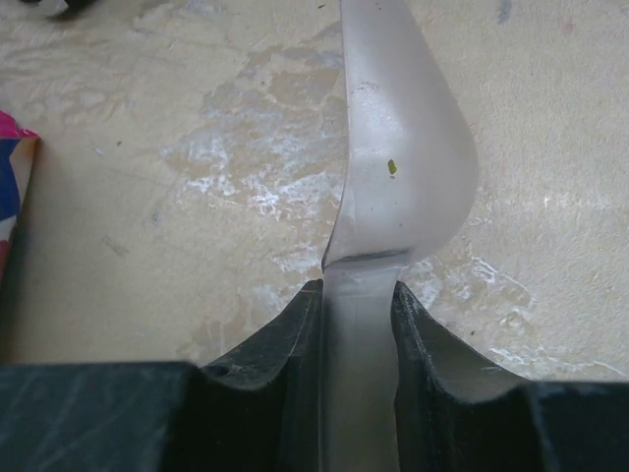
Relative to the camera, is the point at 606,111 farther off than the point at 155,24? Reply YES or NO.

NO

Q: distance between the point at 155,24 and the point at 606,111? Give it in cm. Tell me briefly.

Somewhere around 20.3 cm.

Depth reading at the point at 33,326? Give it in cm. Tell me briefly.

That's 17.3 cm.

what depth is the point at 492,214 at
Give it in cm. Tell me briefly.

That's 15.2 cm.

